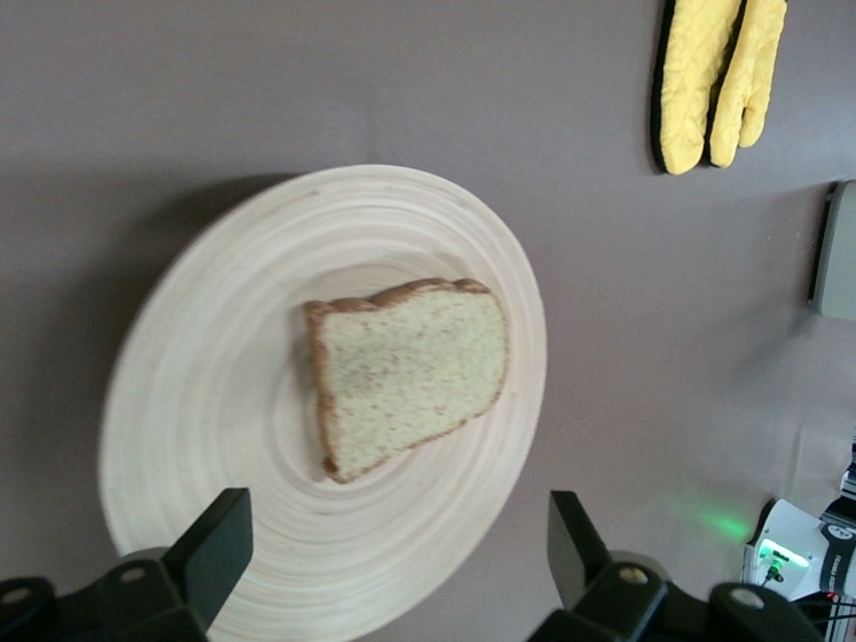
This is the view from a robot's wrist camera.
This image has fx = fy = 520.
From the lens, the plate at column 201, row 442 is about 270 millimeters away.
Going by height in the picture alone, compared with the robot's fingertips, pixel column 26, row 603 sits lower.
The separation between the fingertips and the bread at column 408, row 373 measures 177 millimeters.
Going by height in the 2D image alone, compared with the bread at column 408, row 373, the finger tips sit lower.
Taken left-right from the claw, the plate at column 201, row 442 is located 111 millimeters left.
